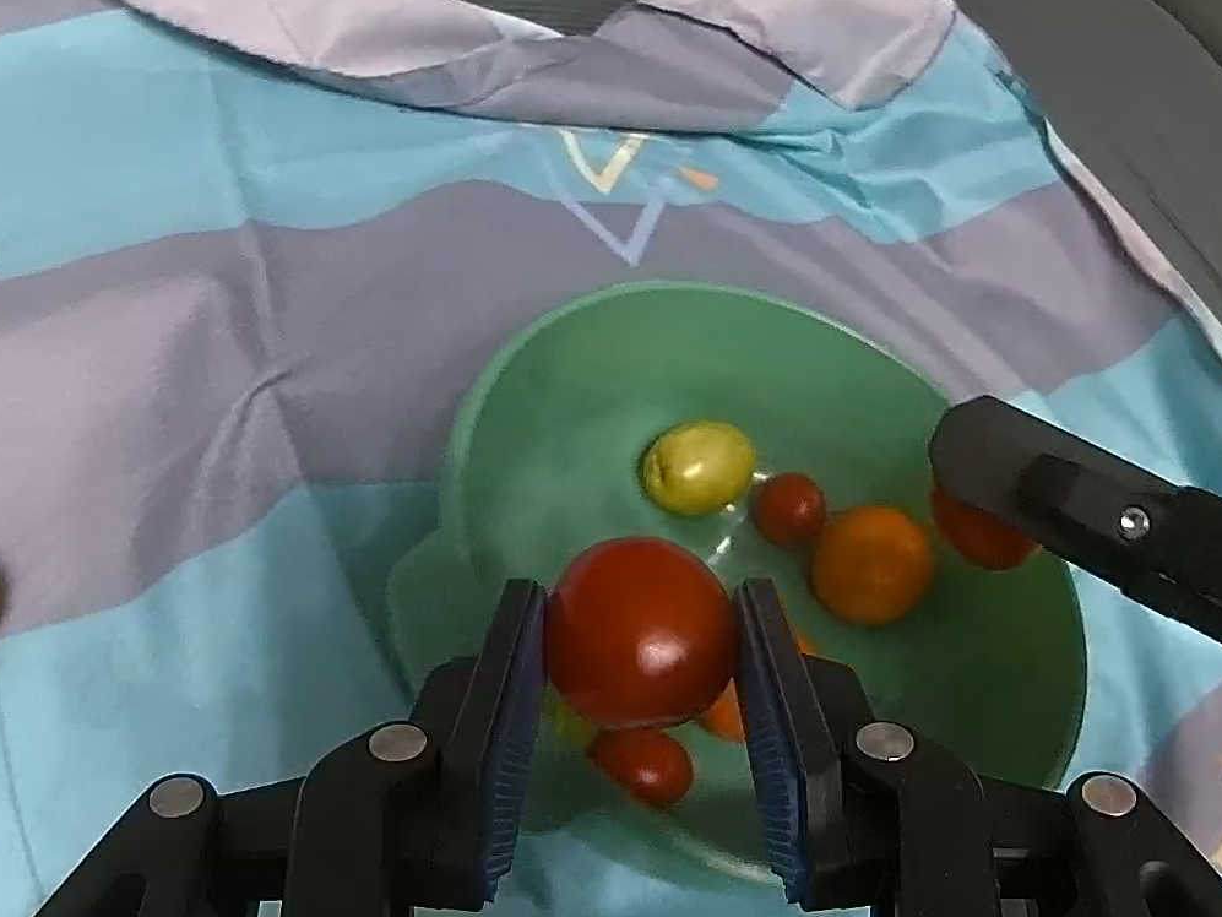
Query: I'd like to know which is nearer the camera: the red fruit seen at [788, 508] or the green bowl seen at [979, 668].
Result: the green bowl
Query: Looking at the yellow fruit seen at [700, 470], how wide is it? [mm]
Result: about 44 mm
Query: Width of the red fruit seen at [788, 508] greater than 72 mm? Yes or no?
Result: no
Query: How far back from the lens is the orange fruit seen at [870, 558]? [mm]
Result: about 260 mm
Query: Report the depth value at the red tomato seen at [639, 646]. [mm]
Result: about 106 mm
